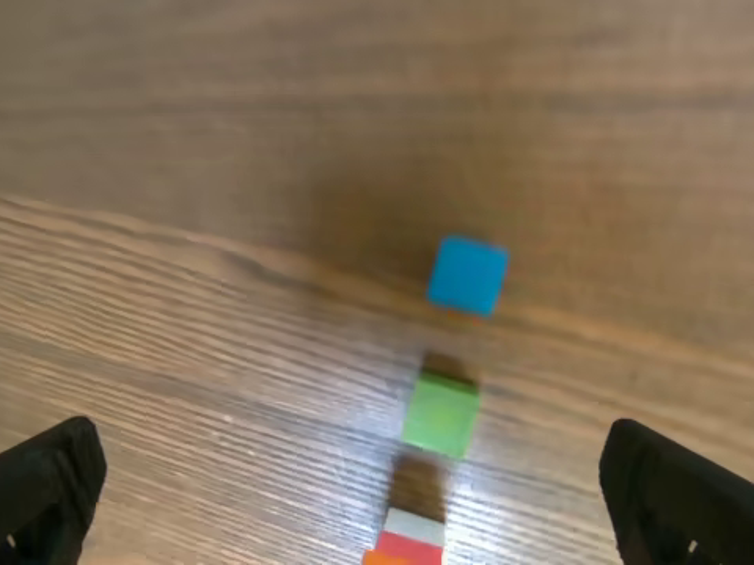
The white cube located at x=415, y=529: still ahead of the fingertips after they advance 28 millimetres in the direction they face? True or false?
true
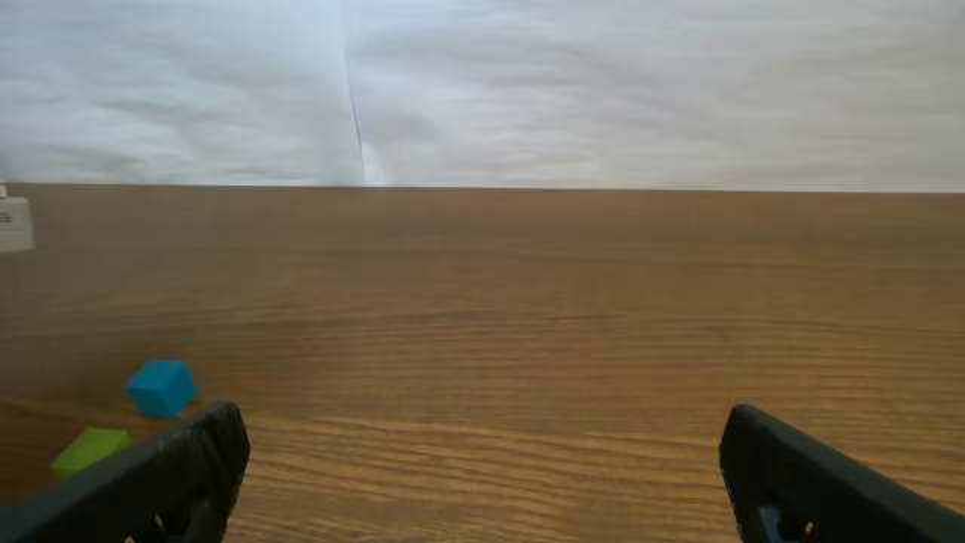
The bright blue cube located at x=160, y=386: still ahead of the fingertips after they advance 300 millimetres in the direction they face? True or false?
false
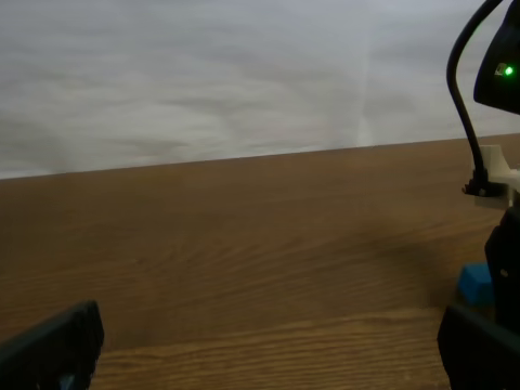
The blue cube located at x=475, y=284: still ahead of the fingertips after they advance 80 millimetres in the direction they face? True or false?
true
